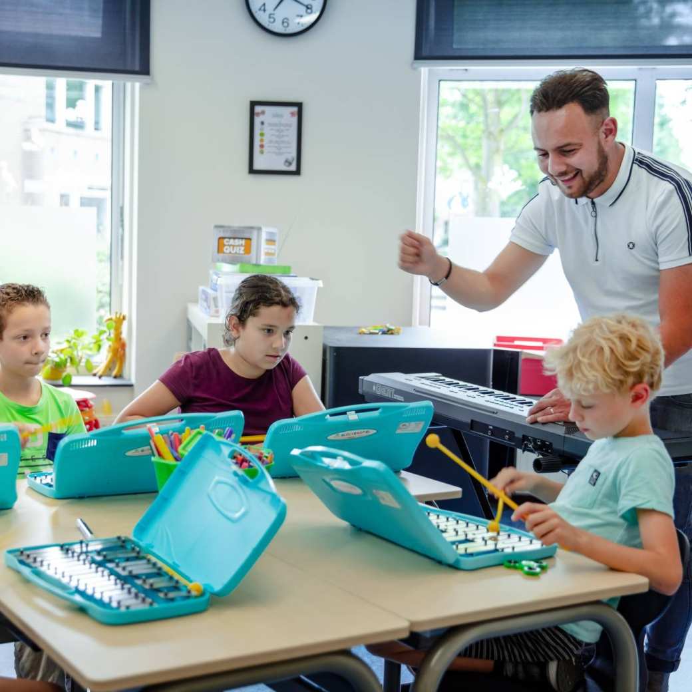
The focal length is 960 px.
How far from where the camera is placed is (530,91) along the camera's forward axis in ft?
14.3

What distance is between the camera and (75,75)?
3963mm

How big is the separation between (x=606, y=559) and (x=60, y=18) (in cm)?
335

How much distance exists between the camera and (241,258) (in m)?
3.50

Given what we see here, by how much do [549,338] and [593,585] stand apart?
275 centimetres

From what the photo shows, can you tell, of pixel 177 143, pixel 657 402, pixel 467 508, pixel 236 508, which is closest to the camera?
pixel 236 508

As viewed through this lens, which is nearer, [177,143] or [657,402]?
[657,402]

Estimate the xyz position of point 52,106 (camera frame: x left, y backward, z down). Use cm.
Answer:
(128, -420, -105)

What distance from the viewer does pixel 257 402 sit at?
2436 millimetres

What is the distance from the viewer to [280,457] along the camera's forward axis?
189cm

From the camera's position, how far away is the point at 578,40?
4.07m

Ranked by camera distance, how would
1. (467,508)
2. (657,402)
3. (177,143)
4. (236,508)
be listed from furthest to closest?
(177,143) → (467,508) → (657,402) → (236,508)

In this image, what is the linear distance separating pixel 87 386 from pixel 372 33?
195 cm

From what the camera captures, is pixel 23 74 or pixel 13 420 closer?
pixel 13 420

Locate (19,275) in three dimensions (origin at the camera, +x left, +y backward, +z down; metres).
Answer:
(1.44, -4.25, -0.31)

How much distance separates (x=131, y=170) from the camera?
4.21m

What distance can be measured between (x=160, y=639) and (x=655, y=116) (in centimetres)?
383

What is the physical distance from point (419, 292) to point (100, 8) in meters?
1.81

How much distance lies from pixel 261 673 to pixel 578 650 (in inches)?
24.2

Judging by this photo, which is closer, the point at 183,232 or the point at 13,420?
the point at 13,420

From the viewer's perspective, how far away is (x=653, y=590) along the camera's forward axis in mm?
1432

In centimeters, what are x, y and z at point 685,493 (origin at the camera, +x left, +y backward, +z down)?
(-70, -198, 30)

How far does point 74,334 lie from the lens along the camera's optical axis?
4289 millimetres
